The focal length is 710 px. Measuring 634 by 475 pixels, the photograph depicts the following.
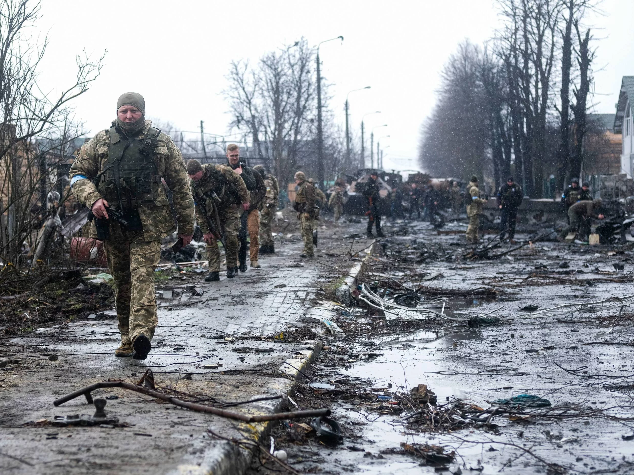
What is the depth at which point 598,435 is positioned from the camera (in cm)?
340

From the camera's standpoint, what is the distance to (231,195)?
30.9 ft

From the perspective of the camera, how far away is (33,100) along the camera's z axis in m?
8.00

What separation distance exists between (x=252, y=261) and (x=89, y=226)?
6.56m

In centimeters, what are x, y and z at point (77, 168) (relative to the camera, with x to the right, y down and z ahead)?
(-160, -46, 472)

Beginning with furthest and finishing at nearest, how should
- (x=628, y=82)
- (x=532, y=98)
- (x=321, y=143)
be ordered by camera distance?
(x=628, y=82) > (x=532, y=98) > (x=321, y=143)

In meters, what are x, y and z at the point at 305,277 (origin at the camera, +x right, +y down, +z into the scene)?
(-0.17, 0.56, 10.05)

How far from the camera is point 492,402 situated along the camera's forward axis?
4036 mm

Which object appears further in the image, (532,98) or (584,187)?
(532,98)

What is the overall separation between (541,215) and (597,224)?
365 cm

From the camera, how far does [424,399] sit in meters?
4.03

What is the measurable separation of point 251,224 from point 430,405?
730 centimetres

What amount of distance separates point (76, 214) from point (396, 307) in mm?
5269

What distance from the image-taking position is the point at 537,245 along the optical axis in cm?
1713

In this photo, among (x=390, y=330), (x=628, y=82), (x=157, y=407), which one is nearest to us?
(x=157, y=407)

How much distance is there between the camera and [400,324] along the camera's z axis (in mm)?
6941

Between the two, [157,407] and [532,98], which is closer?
[157,407]

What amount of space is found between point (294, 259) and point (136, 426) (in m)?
9.89

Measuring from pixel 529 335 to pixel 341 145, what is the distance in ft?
203

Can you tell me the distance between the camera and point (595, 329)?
637 cm

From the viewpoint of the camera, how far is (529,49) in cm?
3417

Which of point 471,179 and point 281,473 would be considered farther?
point 471,179

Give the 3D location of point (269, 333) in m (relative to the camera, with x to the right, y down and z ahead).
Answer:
(-0.40, 0.81, 5.97)
